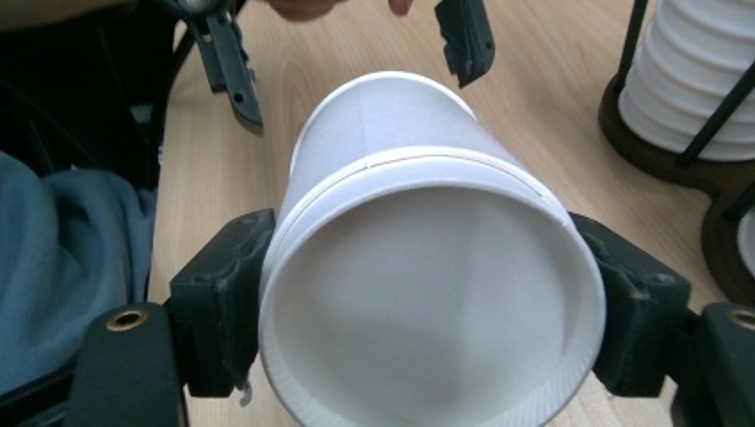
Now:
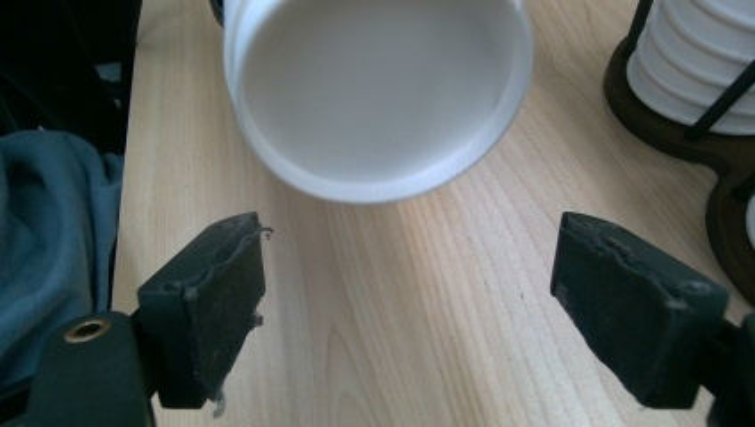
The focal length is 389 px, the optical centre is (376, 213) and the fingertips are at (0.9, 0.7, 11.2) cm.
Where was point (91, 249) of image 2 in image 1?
[129, 277]
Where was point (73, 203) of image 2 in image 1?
[114, 235]
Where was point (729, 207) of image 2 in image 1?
[721, 228]
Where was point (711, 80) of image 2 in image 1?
[693, 112]
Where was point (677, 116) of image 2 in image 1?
[667, 145]
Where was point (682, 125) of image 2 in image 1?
[673, 153]
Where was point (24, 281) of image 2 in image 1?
[71, 308]
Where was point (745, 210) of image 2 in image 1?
[736, 232]
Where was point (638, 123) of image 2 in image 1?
[632, 152]
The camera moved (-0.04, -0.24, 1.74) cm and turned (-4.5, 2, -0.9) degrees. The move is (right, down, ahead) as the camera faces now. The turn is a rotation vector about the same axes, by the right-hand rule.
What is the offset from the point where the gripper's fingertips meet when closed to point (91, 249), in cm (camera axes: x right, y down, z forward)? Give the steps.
Same point in image 1: (129, 277)
Lens distortion: small
Corrected for the turn = (129, 277) rotated by (4.5, -2, 0.9) degrees = (111, 243)
Parallax in x = 111 - 91 = 20 px
Pixels from centre = 111 - 376 = -265 px
Depth = (focal length * move right - pixels from centre * move ahead) / parallax = (389 * (-0.04) - (-265) * 1.74) / 20 = (-15.56 - (-461.1)) / 20 = 445.54 / 20 = 22.3 cm
Right of the camera ~ -16.6 cm
Down from the camera ~ 2.1 cm
From the fingertips = (right, down, depth) - fingertips = (-16.6, 2.1, 22.3) - (0.9, 0.7, 11.2) = (-17.5, 1.4, 11.1) cm
Between the fingers? no
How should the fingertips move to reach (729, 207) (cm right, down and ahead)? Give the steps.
Same point in image 1: (721, 228)
Lens distortion: small
Corrected for the turn = (721, 228) rotated by (4.5, -2, 0.9) degrees = (697, 203)
Parallax in x = 697 - 729 = -32 px
Pixels from centre = 697 - 376 = 321 px
Depth = (focal length * move right - pixels from centre * move ahead) / parallax = (389 * (-0.04) - 321 * 1.74) / (-32) = (-15.56 - 558.54) / (-32) = -574.1 / (-32) = 17.9 cm
Right of the camera ~ 16.4 cm
Down from the camera ~ -0.3 cm
From the fingertips = (right, down, depth) - fingertips = (16.4, -0.3, 17.9) - (0.9, 0.7, 11.2) = (15.5, -1.0, 6.7) cm
Between the fingers? no
